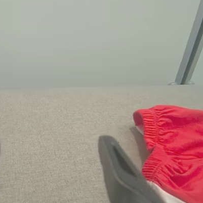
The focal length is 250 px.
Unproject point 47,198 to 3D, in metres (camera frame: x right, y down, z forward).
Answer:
(-0.053, 0.097, 0.236)

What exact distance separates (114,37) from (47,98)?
1.408 feet

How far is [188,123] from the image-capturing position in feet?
1.141

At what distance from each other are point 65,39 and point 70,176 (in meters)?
0.569

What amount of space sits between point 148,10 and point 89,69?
0.243 m

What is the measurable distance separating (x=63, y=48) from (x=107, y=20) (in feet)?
0.499

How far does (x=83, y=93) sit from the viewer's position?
0.487 meters

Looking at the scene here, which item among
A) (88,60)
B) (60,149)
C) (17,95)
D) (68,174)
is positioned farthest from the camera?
(88,60)

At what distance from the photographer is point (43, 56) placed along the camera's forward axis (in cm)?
76.3

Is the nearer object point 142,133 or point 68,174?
point 68,174

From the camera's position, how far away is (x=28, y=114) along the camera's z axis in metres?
0.374

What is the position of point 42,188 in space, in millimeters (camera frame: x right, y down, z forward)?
(-60, 91, 244)

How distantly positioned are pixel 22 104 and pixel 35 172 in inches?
6.97

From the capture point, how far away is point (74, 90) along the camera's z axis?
1.668 ft

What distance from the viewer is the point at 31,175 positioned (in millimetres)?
258

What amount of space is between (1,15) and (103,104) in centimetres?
43.8

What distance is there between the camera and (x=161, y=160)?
26.8 centimetres

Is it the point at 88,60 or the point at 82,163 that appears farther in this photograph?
the point at 88,60

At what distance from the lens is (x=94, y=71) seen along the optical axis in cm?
84.2

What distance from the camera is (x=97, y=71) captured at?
845 mm

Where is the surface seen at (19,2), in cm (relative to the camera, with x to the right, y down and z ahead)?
(-22.2, -26.9, 67.2)

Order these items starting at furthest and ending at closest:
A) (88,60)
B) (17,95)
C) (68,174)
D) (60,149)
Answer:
1. (88,60)
2. (17,95)
3. (60,149)
4. (68,174)

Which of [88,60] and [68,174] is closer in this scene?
[68,174]
